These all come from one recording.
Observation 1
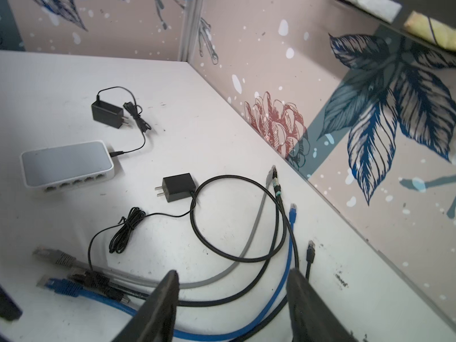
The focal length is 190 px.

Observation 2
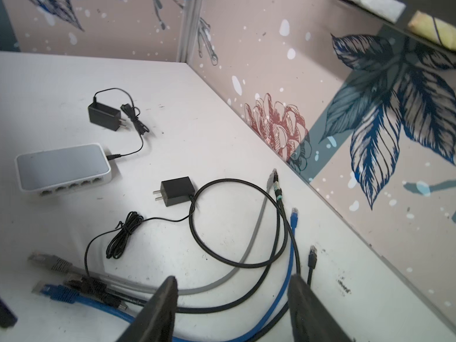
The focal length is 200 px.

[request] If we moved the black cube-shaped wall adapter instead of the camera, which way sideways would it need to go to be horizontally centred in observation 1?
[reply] right
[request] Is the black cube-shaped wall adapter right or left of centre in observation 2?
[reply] left
